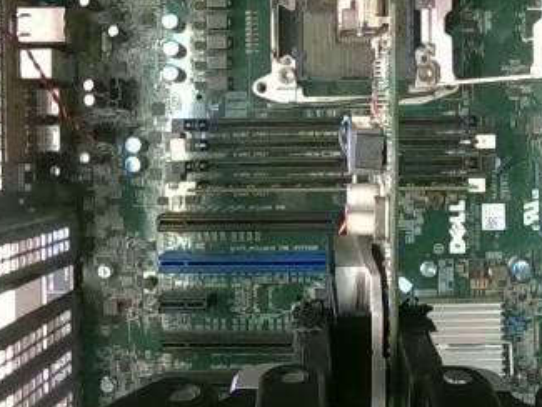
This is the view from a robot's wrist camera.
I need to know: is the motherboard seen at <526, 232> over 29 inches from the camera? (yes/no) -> No.
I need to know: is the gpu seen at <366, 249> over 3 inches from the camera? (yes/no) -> Yes.
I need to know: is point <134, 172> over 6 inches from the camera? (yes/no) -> Yes.
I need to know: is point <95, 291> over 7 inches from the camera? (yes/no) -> Yes.
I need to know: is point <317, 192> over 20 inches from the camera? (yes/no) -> No.
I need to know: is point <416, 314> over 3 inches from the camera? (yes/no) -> Yes.
